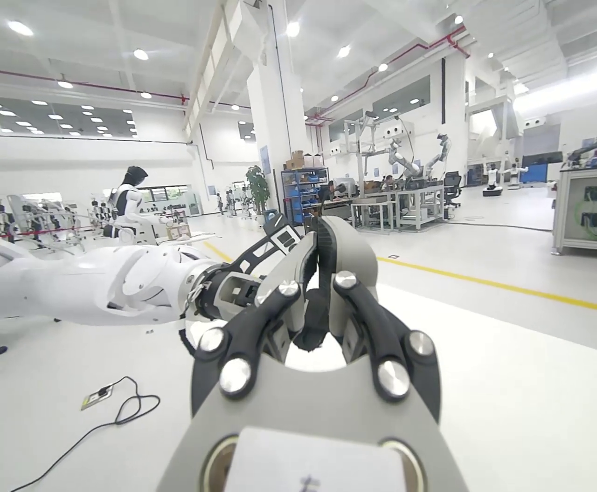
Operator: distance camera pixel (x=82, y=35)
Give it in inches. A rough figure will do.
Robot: 179 in or so.
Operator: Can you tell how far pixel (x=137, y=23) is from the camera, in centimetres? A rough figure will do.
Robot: It's 456 cm away.
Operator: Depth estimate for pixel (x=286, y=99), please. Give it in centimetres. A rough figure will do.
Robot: Somewhere near 477 cm.
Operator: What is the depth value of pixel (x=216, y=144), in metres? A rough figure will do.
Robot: Estimated at 7.13 m.
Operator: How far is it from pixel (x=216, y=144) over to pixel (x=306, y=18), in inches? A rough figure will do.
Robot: Looks like 175 in.
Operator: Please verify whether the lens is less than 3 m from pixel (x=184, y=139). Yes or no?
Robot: no
